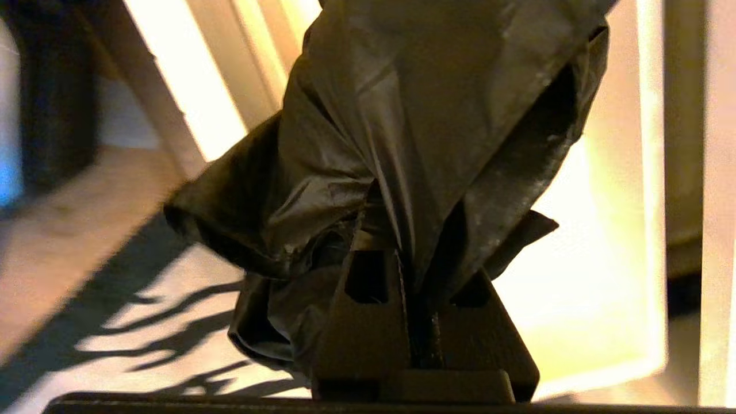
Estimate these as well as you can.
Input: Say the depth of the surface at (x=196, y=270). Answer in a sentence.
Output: The camera sees the surface at (x=196, y=270) at a depth of 653mm.
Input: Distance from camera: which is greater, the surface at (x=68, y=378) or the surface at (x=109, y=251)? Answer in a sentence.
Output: Between the surface at (x=68, y=378) and the surface at (x=109, y=251), the more distant from the lens is the surface at (x=68, y=378).
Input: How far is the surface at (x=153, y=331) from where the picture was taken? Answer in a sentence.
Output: The surface at (x=153, y=331) has a depth from the camera of 700mm.
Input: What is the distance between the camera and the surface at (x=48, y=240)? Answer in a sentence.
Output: Seen from the camera, the surface at (x=48, y=240) lies at a depth of 620mm.
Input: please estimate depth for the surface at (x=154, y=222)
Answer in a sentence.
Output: The surface at (x=154, y=222) is at a depth of 614mm.
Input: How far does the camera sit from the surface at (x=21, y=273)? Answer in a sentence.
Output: The depth at the surface at (x=21, y=273) is 643mm.
